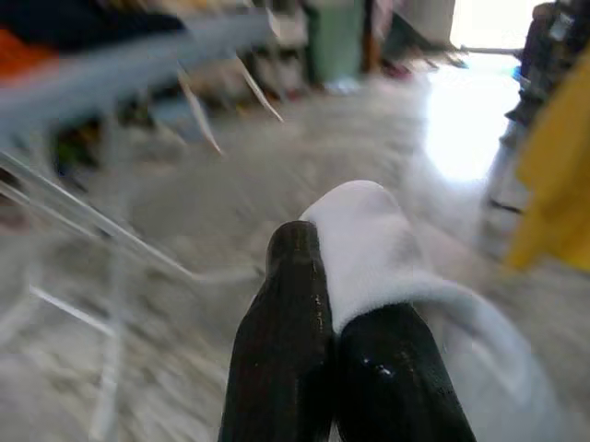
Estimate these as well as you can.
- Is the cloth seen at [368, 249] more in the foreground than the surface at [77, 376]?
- yes
